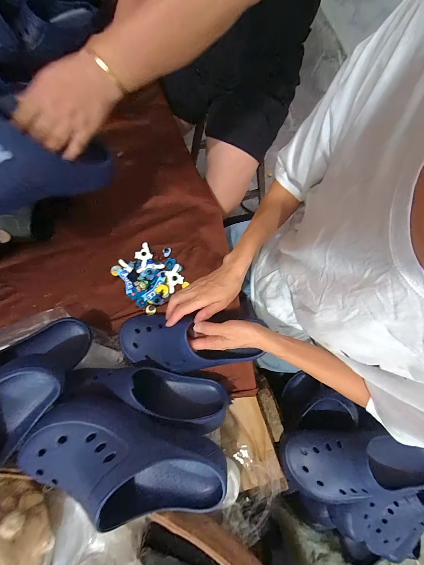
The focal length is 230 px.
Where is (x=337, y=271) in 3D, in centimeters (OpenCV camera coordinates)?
(14.3, -1.3, 26.2)

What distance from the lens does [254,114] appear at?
0.647m

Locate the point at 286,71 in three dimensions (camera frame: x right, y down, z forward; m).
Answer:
(0.195, -0.554, 0.603)

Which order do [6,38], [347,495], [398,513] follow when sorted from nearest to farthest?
1. [347,495]
2. [398,513]
3. [6,38]

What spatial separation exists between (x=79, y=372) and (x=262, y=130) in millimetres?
764

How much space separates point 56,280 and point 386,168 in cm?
61.4

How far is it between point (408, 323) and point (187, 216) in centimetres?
45.3

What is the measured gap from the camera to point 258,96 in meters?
0.622

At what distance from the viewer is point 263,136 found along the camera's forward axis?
68.0cm

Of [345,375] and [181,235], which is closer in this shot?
[345,375]

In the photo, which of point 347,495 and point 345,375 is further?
point 347,495

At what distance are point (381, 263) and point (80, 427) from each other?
40.7 centimetres

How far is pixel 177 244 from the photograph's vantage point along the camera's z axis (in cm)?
52.9

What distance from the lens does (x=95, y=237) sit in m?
0.551

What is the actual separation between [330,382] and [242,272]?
8.72 inches

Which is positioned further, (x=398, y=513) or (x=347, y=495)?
(x=398, y=513)

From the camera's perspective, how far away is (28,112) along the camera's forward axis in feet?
1.004

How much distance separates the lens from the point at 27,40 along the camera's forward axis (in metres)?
0.581

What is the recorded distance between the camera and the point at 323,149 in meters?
0.295

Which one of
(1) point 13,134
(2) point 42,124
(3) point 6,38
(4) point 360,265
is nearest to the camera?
(4) point 360,265

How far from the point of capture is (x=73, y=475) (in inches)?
11.73

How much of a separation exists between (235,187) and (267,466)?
0.654 meters

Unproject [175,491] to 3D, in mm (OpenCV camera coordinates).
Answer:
(-52, 303, 333)
